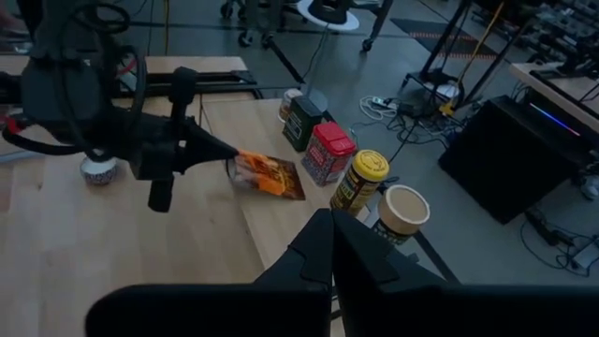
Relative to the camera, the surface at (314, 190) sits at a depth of 494 mm.
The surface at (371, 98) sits 2553 mm from the camera.
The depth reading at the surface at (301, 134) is 516 mm.
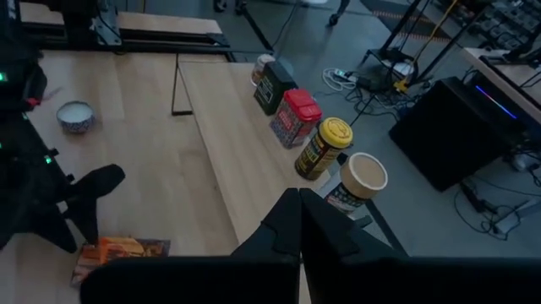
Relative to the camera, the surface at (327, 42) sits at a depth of 2802 mm.
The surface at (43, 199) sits 335 mm from the camera.
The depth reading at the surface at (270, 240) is 64 mm.
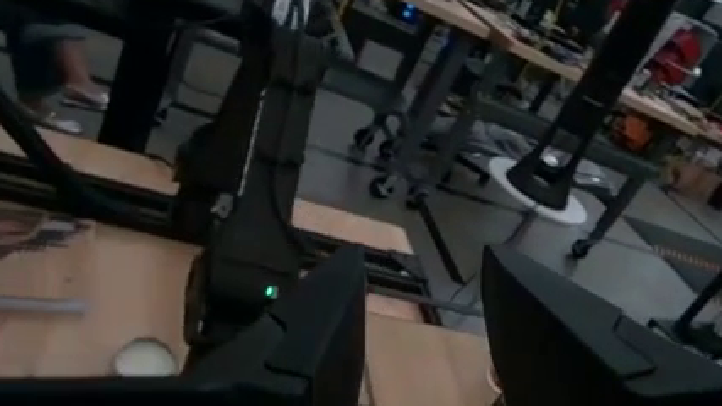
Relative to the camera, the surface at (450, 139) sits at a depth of 2814 mm.
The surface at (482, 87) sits 2705 mm from the camera.
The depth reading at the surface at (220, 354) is 64 mm.
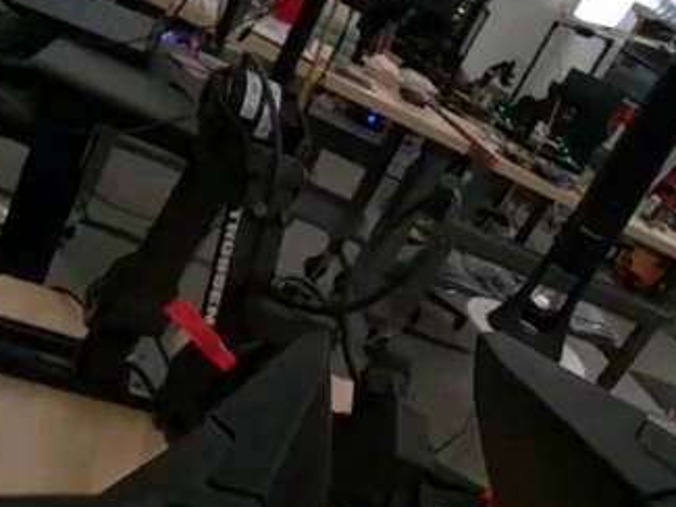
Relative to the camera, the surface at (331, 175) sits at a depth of 3503 mm.
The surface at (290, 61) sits 1568 mm from the camera.
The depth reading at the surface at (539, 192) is 2657 mm.
